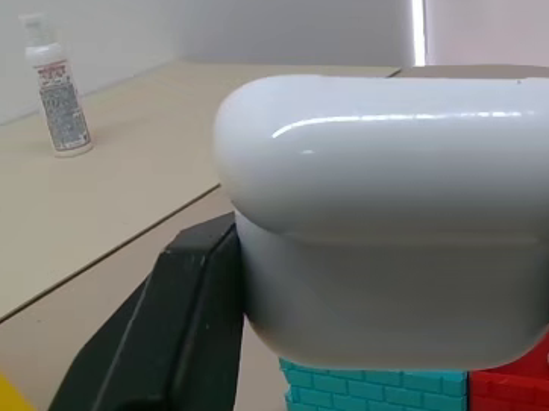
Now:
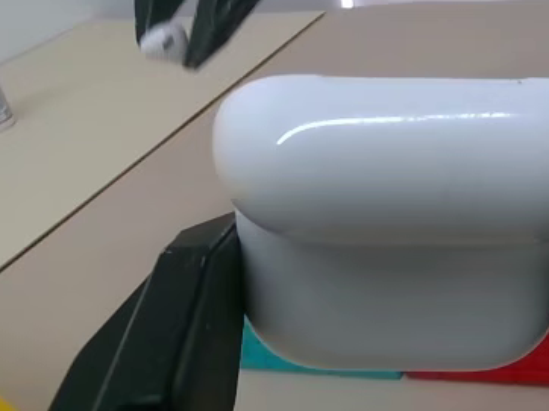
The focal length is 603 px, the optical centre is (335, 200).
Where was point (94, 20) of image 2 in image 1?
[178, 61]
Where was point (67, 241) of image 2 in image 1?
[126, 265]
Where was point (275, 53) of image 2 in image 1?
hidden
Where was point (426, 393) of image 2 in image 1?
out of view
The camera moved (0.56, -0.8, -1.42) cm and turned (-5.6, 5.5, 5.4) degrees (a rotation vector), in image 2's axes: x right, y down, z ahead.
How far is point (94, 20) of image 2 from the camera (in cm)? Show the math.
Same point in image 1: (178, 61)
Lens distortion: small
Corrected for the turn = (178, 61) rotated by (5.6, -5.5, -5.4) degrees = (93, 11)
Shift in y = 11 − 20 = -9 px, too small to triangulate
Depth by eye ≈ 90.1 cm
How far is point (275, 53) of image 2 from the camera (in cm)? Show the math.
Same point in image 1: hidden, so can't triangulate
Depth by eye ≈ 65.9 cm
